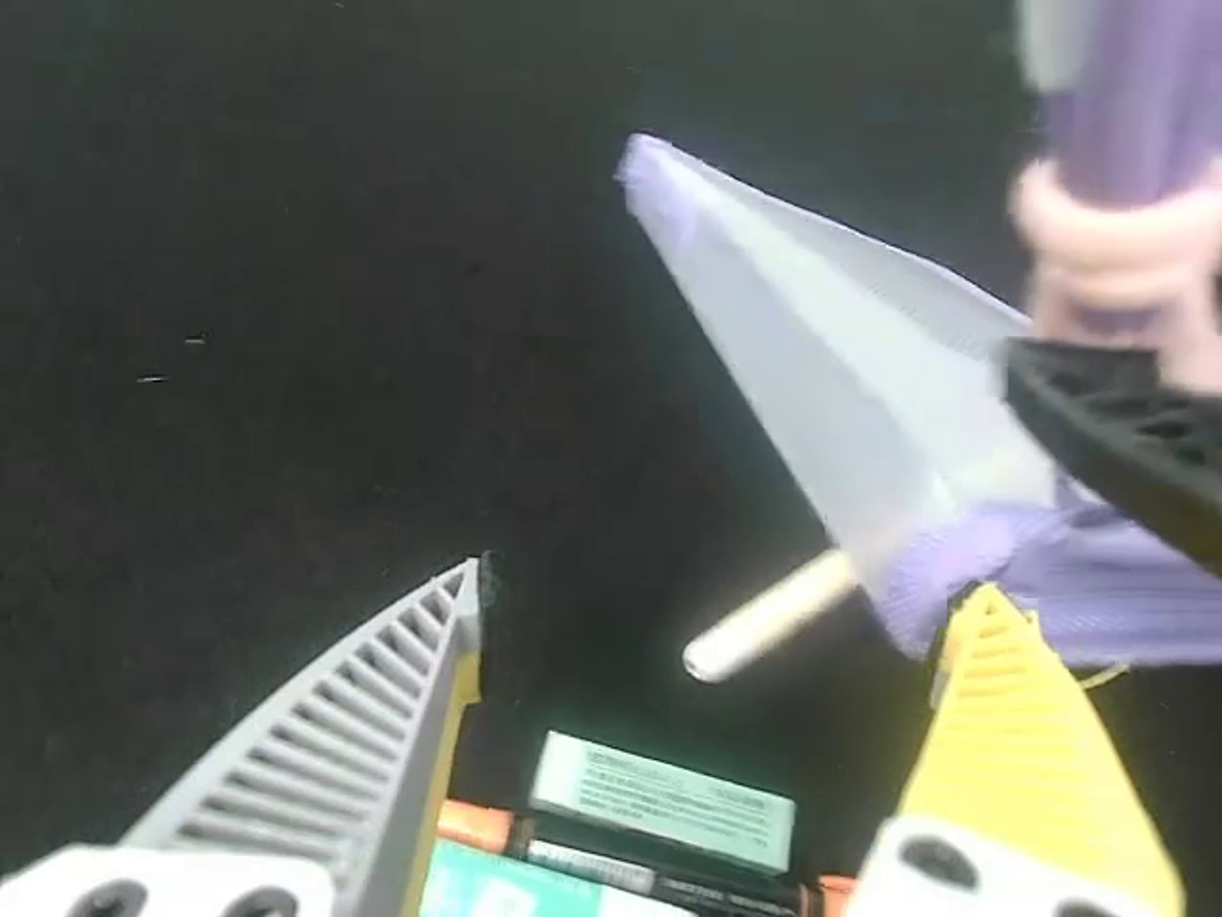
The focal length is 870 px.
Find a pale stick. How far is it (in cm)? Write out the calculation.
Position in the image: (774, 619)
Edge pixels: (756, 597), (786, 641)
Apparent span = √((786 - 756)² + (641 - 597)²) = 53 px
Actual span ≈ 1.5 cm
Distance = focal length × actual span / apparent span = 870 × 1.5 / 53 = 24.6 cm
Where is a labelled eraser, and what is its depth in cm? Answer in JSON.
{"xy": [663, 799], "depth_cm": 21.7}
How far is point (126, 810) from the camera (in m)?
0.213
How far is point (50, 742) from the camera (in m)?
0.221
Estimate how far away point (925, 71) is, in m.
0.454
